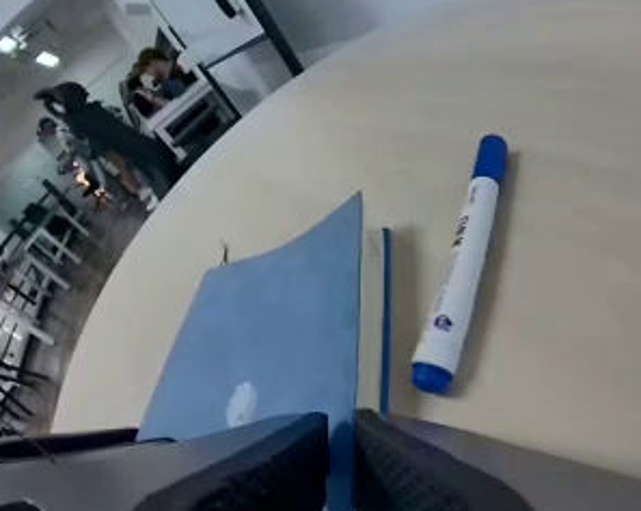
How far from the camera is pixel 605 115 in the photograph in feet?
0.481

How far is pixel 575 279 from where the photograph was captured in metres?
0.111

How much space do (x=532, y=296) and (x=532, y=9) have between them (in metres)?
0.413

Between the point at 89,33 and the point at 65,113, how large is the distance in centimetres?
441.6

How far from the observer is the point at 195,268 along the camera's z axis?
0.290 metres

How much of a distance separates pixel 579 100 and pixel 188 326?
30.9 cm

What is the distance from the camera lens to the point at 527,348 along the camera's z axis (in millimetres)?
108

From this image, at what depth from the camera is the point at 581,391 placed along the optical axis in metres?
0.088

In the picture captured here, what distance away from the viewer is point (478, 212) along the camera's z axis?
5.69 inches

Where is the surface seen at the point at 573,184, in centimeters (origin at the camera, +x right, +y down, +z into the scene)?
(12.7, -3.6, 13.6)

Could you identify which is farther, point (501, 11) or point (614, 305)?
point (501, 11)

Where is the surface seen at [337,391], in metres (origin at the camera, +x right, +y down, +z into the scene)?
(0.006, 0.053, 0.121)

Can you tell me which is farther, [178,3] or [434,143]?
[178,3]

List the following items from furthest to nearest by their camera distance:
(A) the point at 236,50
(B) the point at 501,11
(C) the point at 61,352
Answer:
1. (C) the point at 61,352
2. (A) the point at 236,50
3. (B) the point at 501,11

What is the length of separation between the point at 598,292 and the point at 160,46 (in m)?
3.928

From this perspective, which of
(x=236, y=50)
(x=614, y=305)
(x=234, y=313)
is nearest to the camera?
(x=614, y=305)

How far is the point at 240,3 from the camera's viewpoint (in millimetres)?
800

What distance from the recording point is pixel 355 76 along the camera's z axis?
42.6cm

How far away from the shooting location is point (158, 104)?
285.1 centimetres

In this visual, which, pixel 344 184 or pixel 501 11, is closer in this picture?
pixel 344 184

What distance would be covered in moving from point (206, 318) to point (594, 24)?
428 millimetres

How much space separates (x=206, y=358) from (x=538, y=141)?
237 mm

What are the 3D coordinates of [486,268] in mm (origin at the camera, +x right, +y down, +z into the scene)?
(75, 6, 137)
